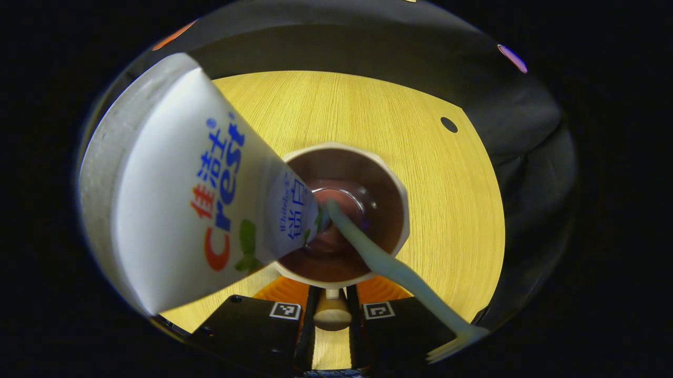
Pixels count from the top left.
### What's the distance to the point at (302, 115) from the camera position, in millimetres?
Approximately 245 millimetres.

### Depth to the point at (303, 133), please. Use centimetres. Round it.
Approximately 24 centimetres.

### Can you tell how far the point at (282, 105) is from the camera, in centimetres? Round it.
Approximately 25 centimetres.

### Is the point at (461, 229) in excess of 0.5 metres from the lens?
No.

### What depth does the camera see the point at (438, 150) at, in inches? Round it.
Approximately 10 inches.

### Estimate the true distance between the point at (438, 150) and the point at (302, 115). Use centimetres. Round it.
Approximately 26 centimetres.

